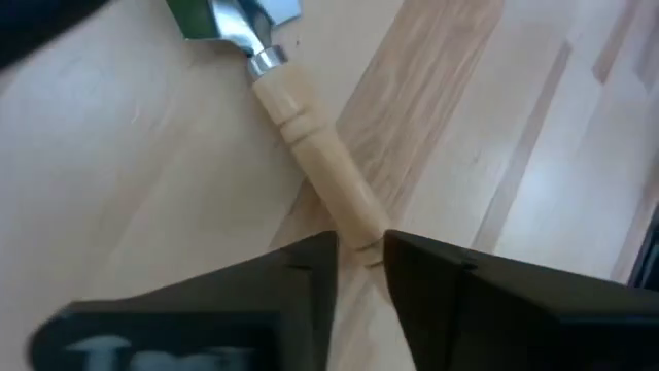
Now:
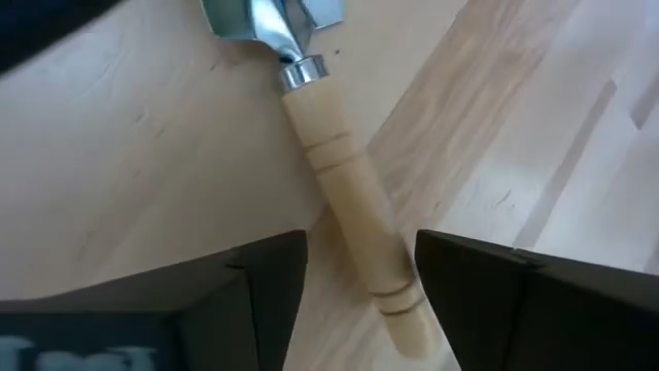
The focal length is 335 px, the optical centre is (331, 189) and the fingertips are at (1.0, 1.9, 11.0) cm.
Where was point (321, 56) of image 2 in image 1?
[280, 45]
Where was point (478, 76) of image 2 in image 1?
[434, 48]
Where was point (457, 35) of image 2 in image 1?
[409, 13]
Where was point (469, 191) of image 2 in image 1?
[440, 153]
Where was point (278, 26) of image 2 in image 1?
[240, 25]
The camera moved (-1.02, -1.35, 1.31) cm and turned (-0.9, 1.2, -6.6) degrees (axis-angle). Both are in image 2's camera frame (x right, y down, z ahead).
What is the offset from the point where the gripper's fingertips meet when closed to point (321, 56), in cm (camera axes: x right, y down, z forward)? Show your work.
Same point in image 1: (280, 45)
Lens distortion: small
With the camera's turn undone = (280, 45) rotated by (0.9, -1.2, 6.6) degrees = (290, 33)
Parallax in x = 290 - 321 = -31 px
Pixels from centre = 290 - 331 = -41 px
Depth = (focal length · move right - pixels from centre · move ahead) / parallax = (335 · (-1.02) - (-41) · 1.31) / (-31) = (-341.7 - (-53.71)) / (-31) = -287.99 / (-31) = 9.3 cm
Right of the camera = (x - centre x) · depth / focal length = (321 - 331) · 9.3 / 335 = -0.3 cm
Down from the camera = (y - centre y) · depth / focal length = (56 - 189) · 9.3 / 335 = -3.7 cm
Offset = (right, down, depth) - fingertips = (-0.3, -3.7, 9.3) - (1.0, 1.9, 11.0) = (-1.3, -5.6, -1.7) cm
Would closing now pinch that exact spot? no
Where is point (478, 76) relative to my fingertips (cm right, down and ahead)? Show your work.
Same point in image 1: (434, 48)
Lens distortion: small
With the camera's turn undone = (434, 48) rotated by (0.9, -1.2, 6.6) degrees = (443, 55)
Parallax in x = 443 - 478 = -35 px
Pixels from centre = 443 - 331 = 112 px
Depth = (focal length · move right - pixels from centre · move ahead) / parallax = (335 · (-1.02) - 112 · 1.31) / (-35) = (-341.7 - 146.72) / (-35) = -488.42 / (-35) = 14.0 cm
Right of the camera = (x - centre x) · depth / focal length = (478 - 331) · 14.0 / 335 = 6.1 cm
Down from the camera = (y - centre y) · depth / focal length = (76 - 189) · 14.0 / 335 = -4.7 cm
Offset = (right, down, depth) - fingertips = (6.1, -4.7, 14.0) - (1.0, 1.9, 11.0) = (5.1, -6.6, 3.0) cm
Would closing now pinch that exact spot? no
